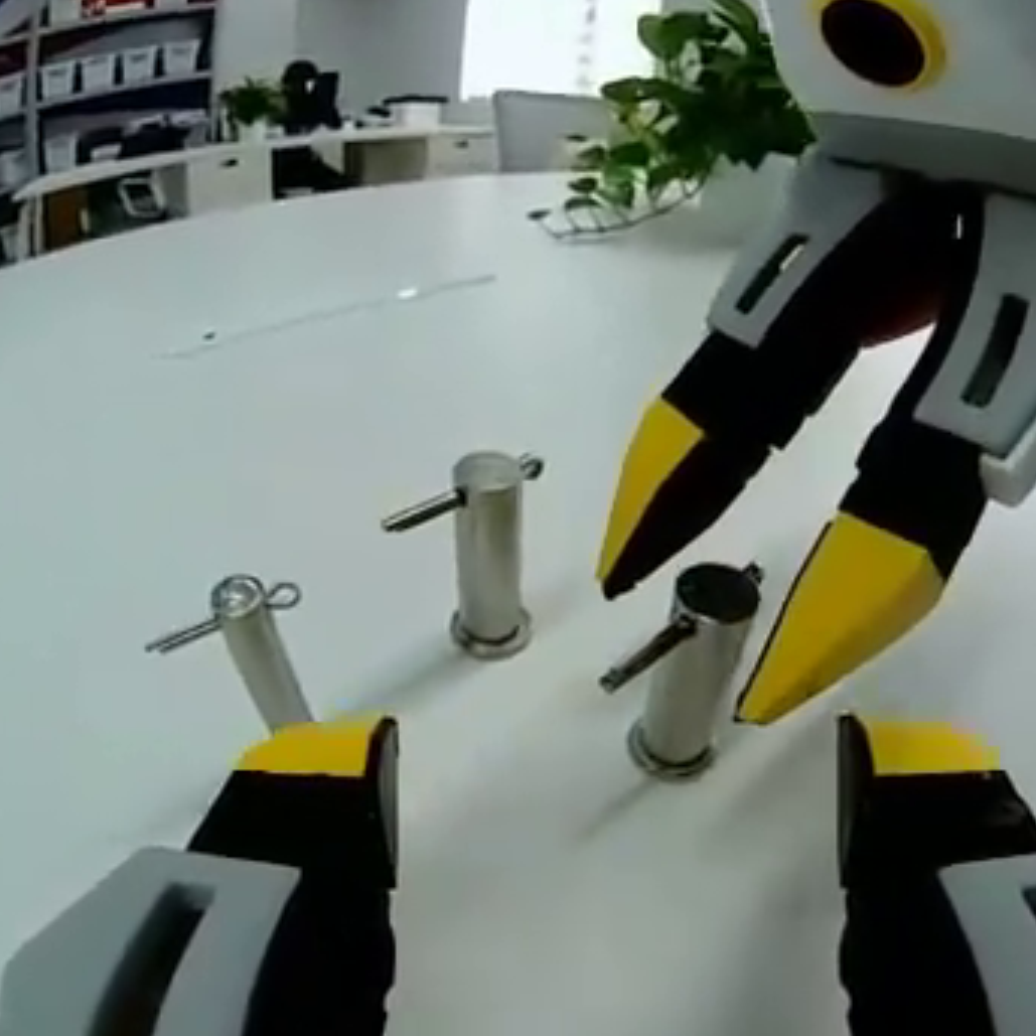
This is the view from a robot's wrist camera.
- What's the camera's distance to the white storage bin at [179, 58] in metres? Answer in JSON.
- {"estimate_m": 3.427}
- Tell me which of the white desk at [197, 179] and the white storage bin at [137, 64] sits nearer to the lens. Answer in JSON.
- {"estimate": "white desk"}
